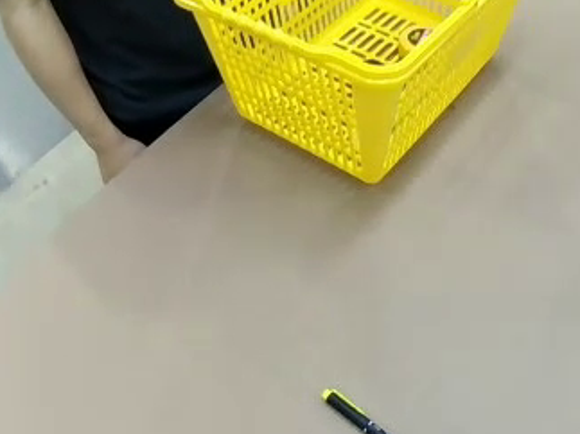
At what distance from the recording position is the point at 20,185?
6.350 ft

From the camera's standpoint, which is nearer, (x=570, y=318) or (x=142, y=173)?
(x=570, y=318)

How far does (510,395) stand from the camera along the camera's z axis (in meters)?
0.521

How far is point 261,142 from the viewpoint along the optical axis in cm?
71.3

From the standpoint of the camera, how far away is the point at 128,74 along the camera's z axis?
34.25 inches

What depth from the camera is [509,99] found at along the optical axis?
2.386ft

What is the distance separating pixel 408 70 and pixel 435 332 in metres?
0.231

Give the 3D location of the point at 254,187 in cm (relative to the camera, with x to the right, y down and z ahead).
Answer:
(-3.8, -3.1, 67.6)

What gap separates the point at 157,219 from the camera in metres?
0.664

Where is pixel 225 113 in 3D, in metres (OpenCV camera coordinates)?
(-0.075, -0.119, 0.745)

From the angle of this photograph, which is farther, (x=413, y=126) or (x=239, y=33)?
(x=413, y=126)

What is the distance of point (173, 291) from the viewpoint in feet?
2.006

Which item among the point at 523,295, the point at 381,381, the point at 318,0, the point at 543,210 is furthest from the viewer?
the point at 318,0

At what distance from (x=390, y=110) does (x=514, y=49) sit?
0.335m

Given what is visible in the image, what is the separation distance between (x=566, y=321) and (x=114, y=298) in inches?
16.92

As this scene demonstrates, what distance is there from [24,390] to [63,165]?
1.509 m

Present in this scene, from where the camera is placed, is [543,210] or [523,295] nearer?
[523,295]

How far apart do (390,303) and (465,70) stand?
0.279m

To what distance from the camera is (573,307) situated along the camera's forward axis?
1.852 ft

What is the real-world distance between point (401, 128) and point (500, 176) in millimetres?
131

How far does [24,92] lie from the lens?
222.8 cm

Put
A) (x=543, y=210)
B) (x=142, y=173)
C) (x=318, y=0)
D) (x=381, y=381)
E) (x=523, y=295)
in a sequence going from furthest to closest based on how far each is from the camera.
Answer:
(x=318, y=0)
(x=142, y=173)
(x=543, y=210)
(x=523, y=295)
(x=381, y=381)

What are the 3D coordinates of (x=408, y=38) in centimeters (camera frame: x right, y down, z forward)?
(14.6, -22.8, 79.5)
